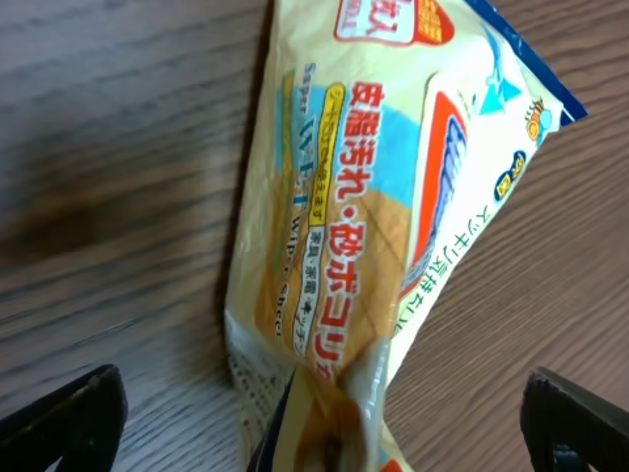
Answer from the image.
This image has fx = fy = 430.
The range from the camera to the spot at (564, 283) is 24.7 centimetres.
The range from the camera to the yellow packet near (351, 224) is 9.1 centimetres.
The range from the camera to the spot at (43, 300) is 12.5 centimetres.
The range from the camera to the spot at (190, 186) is 13.8 centimetres.
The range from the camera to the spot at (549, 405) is 8.3 centimetres.
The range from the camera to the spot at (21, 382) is 12.6 centimetres.
